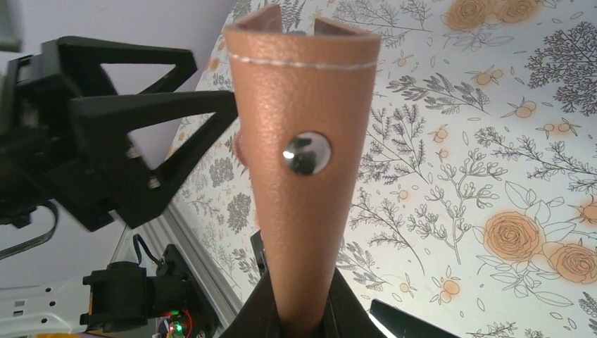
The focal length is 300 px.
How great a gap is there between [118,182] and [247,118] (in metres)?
0.126

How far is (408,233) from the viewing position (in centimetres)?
29.4

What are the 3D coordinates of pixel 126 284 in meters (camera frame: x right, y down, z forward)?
(-0.238, 0.155, 0.412)

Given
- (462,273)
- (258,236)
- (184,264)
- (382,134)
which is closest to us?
(462,273)

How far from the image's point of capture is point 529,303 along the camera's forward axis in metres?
0.226

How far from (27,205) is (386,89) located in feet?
1.058

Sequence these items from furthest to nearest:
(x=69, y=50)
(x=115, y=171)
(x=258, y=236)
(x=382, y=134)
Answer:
1. (x=258, y=236)
2. (x=382, y=134)
3. (x=69, y=50)
4. (x=115, y=171)

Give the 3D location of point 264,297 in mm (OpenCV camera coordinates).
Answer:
(-8, 29, 69)

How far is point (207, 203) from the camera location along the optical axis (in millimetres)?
528

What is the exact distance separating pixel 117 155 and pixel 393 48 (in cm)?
31.4

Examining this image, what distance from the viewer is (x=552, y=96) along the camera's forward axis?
0.241 m

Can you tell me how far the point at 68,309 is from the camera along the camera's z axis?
0.368m

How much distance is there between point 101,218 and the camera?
153 mm

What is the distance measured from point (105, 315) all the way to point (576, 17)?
580 mm

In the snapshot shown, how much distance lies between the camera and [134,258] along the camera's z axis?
660 mm

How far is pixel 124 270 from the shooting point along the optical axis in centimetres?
42.0

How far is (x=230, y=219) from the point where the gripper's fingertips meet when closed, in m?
0.401

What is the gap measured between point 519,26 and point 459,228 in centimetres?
18.8

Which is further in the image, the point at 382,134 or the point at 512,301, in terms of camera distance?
the point at 382,134

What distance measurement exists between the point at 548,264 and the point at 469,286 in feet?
0.193

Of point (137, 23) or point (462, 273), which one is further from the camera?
point (137, 23)

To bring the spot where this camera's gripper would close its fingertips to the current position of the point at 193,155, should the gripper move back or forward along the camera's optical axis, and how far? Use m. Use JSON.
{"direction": "forward", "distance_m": 0.072}

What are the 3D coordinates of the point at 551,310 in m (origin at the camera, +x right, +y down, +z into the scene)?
(0.183, 0.101, 0.217)

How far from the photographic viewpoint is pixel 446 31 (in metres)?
0.309

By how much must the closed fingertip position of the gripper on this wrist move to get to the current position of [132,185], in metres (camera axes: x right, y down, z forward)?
(-0.084, -0.027, 0.051)

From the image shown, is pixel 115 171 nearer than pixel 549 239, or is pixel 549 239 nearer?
pixel 115 171

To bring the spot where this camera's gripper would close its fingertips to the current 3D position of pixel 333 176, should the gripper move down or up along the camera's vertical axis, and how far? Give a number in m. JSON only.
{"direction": "up", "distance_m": 0.033}
